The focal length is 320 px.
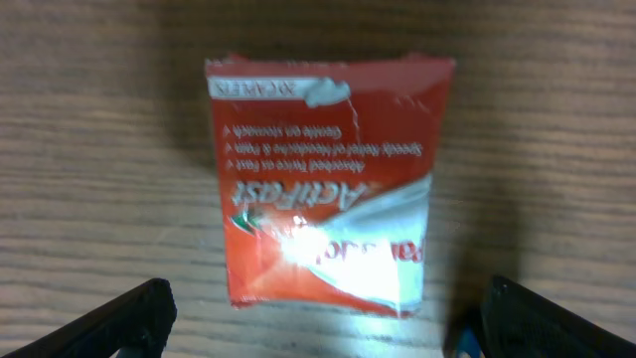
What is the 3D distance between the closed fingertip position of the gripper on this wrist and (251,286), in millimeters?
29

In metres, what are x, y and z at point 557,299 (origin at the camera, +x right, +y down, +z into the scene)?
(0.115, 0.059, 0.156)

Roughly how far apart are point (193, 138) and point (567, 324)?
130 millimetres

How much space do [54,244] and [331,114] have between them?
14.5cm

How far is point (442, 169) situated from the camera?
13.4cm

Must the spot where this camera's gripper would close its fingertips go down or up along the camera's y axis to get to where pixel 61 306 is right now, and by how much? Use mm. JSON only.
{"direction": "down", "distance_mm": 29}

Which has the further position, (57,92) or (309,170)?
(57,92)

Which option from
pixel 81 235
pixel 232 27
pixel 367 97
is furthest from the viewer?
pixel 81 235

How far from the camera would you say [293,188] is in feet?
0.321

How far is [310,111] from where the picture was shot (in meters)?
0.091

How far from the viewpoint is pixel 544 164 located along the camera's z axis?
0.133 m

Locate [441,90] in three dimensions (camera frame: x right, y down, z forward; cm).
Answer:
(3.5, -2.6, 9.3)

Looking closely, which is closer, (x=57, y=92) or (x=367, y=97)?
(x=367, y=97)

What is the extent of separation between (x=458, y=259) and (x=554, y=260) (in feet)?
0.147

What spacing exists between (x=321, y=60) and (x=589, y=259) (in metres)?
0.151

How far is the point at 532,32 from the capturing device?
0.117 m

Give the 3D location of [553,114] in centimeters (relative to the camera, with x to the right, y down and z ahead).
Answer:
(9.2, -2.6, 12.6)

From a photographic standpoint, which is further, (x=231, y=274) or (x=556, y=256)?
(x=556, y=256)

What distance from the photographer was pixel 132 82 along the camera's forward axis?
0.404 ft

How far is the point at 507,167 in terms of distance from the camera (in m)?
0.134

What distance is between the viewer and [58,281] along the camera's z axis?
15.3 cm

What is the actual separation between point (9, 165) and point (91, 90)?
52 mm

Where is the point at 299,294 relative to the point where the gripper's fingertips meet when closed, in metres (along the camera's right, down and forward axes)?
(-0.007, 0.007, 0.017)

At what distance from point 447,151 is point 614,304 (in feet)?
0.392

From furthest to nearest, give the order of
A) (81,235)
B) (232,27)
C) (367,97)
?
(81,235) > (232,27) > (367,97)

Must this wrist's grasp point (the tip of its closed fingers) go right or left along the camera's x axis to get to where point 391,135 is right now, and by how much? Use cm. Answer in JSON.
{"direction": "right", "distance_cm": 2.1}

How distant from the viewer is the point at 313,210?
0.329 ft
